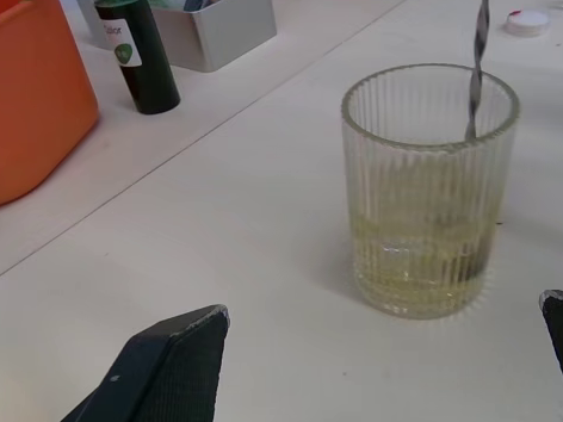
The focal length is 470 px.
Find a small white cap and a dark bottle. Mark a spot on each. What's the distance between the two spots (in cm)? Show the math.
Small white cap: at (524, 23), depth ≈ 43.5 cm
Dark bottle: at (123, 8), depth ≈ 33.5 cm
Difference across the image ≈ 33.1 cm
Depth difference = 43.5 - 33.5 = 10.0 cm
Distance = sqrt(difference across the image^2 + depth difference^2) = sqrt(33.1^2 + 10.0^2) = 34.6 cm
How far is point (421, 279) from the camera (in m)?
0.217
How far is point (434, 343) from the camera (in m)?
0.216
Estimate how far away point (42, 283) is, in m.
0.270
